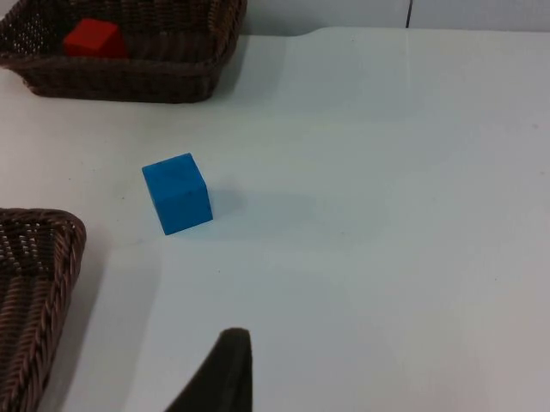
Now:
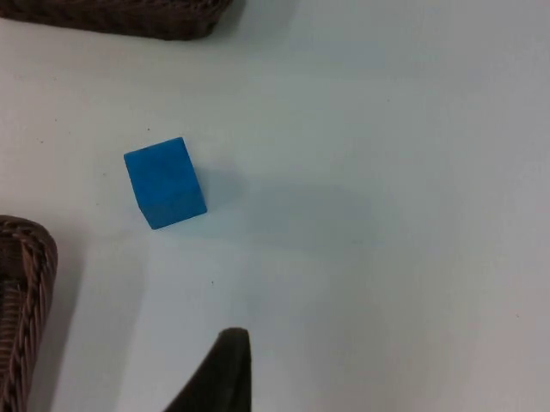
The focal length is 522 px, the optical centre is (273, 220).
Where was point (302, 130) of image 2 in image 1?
[292, 157]
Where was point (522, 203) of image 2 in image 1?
[485, 197]
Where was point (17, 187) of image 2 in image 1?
hidden
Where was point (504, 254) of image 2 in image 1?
[475, 235]
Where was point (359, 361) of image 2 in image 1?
[356, 326]
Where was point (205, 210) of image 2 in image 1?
[211, 218]
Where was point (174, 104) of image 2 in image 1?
[182, 145]
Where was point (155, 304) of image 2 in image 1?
[169, 291]
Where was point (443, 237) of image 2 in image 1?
[421, 225]
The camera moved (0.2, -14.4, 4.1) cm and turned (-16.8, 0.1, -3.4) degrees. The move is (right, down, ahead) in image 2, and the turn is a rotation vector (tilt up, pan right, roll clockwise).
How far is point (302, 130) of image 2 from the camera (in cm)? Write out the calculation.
Match in image 1: (292, 157)
Lens distortion: small
With the camera's turn undone = (292, 157) rotated by (16.8, -0.1, 3.4) degrees = (301, -7)
Shift in y = -7 - 130 = -137 px
Pixels from centre = -7 - 220 = -227 px
Depth = (focal length * move down - pixels from centre * move ahead) / shift = (522 * (-14.4) - (-227) * 4.1) / (-137) = (-7516.8 - (-930.7)) / (-137) = -6586.1 / (-137) = 48.1 cm
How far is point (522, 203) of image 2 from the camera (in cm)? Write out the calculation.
Match in image 1: (485, 197)
Lens distortion: small
With the camera's turn undone = (485, 197) rotated by (16.8, -0.1, 3.4) degrees = (501, 51)
Shift in y = 51 - 203 = -152 px
Pixels from centre = 51 - 220 = -169 px
Depth = (focal length * move down - pixels from centre * move ahead) / shift = (522 * (-14.4) - (-169) * 4.1) / (-152) = (-7516.8 - (-692.9)) / (-152) = -6823.9 / (-152) = 44.9 cm
